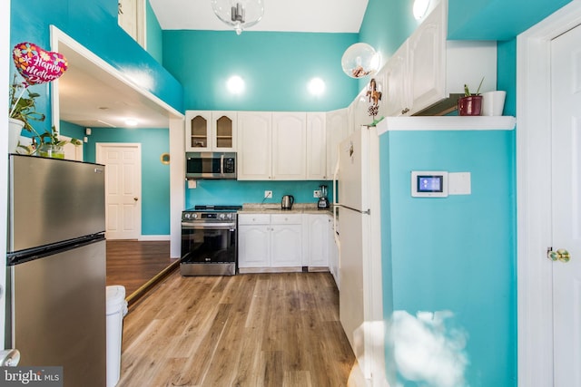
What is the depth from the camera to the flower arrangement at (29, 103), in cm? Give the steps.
Opposite edges: (14, 73), (35, 133)
Real span parallel to the image plane ≈ 27.1 cm
Span in the image = √((35 - 14)² + (133 - 73)²) = 64 px
Focal length ≈ 260 px
Distance = focal length · real span / span in the image = 260 · 27.1 / 64 = 110.1 cm
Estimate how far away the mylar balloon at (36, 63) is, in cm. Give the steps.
Opposite edges: (13, 62), (67, 62)
Real span parallel to the image plane ≈ 21.2 cm
Span in the image = 67 - 13 = 54 px
Distance = focal length · real span / span in the image = 260 · 21.2 / 54 = 102.1 cm
